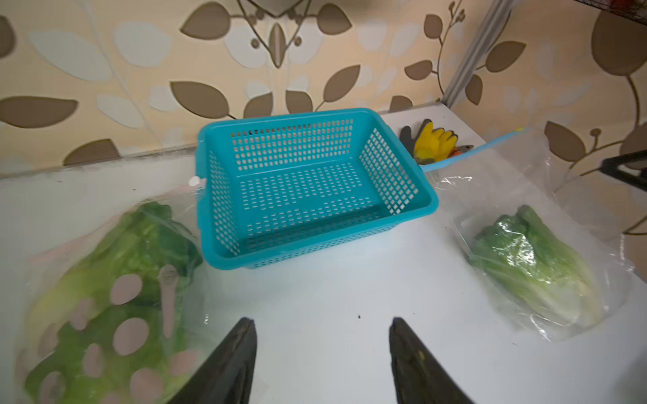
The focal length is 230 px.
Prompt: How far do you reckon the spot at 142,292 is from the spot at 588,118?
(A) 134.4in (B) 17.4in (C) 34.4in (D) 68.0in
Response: (C)

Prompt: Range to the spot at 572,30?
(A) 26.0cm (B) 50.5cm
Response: (B)

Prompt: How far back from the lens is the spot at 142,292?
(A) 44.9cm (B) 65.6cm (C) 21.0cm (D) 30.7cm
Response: (C)

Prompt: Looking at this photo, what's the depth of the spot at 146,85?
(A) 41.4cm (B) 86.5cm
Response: (A)

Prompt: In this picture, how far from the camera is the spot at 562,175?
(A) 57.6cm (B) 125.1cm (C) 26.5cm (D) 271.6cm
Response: (A)

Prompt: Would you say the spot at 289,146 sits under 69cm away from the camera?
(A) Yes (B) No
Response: (A)

